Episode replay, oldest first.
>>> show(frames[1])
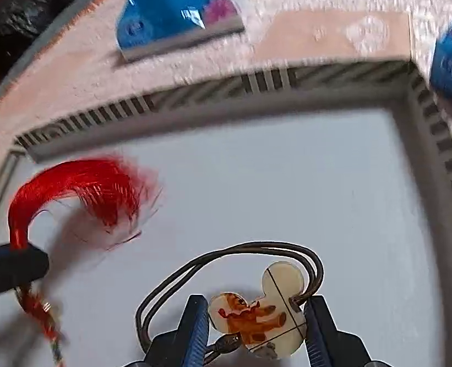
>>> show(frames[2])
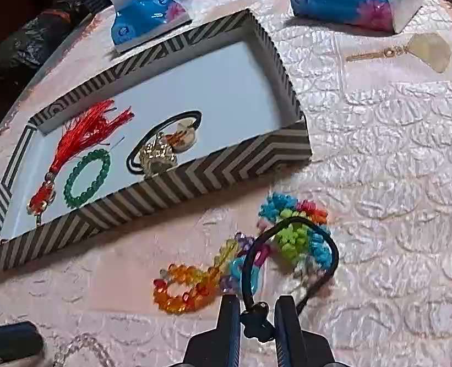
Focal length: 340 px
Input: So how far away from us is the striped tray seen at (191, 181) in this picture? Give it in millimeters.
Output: 237mm
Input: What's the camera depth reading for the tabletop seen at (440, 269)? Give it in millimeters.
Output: 155mm
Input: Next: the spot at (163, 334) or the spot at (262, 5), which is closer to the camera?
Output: the spot at (163, 334)
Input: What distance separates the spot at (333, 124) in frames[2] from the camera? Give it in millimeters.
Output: 250mm
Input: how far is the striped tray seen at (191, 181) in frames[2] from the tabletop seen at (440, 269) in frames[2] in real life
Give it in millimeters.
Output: 170mm
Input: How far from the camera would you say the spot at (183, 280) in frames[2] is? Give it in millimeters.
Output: 209mm
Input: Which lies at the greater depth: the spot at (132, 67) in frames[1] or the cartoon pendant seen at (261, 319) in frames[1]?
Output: the spot at (132, 67) in frames[1]
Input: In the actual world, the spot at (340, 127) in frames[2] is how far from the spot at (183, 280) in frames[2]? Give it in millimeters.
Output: 160mm
